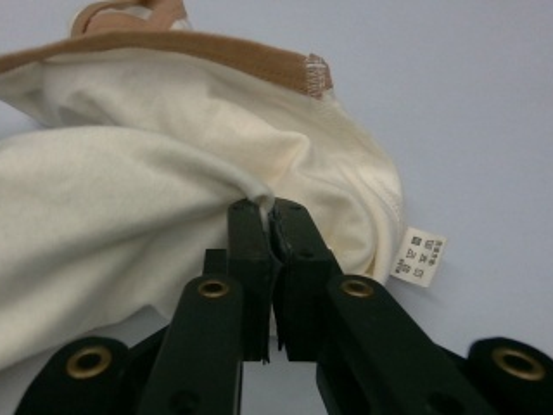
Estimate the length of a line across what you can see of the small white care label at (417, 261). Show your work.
True size: about 1.8 cm
Edges: (410, 283), (428, 234)
Size in the image = sqrt((428 - 410)^2 + (283 - 234)^2) = 52 px
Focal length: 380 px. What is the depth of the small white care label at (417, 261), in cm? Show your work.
Depth = focal length * true size / size in the image = 380 * 1.8 / 52 = 13.2 cm
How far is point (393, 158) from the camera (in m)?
0.180
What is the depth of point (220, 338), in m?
0.059
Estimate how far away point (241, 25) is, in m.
0.240
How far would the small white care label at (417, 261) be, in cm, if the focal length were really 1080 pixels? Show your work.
Depth = focal length * true size / size in the image = 1080 * 1.8 / 52 = 37.4 cm
